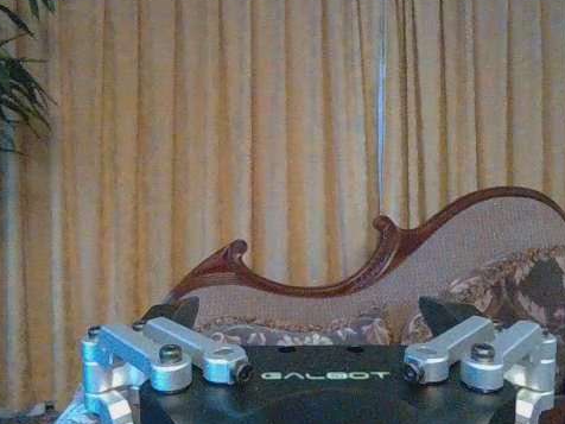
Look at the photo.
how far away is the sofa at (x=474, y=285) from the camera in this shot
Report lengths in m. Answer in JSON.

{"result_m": 1.57}

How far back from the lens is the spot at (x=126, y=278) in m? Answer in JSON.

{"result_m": 2.23}

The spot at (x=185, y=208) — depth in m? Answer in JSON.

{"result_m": 2.23}

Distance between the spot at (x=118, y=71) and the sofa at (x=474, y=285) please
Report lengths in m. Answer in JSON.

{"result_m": 1.78}

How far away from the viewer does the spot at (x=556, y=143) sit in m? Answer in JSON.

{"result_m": 2.41}

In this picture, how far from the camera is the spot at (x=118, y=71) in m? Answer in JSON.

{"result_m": 2.16}

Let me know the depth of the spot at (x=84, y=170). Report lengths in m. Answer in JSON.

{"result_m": 2.17}

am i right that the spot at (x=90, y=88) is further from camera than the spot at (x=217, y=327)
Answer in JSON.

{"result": true}

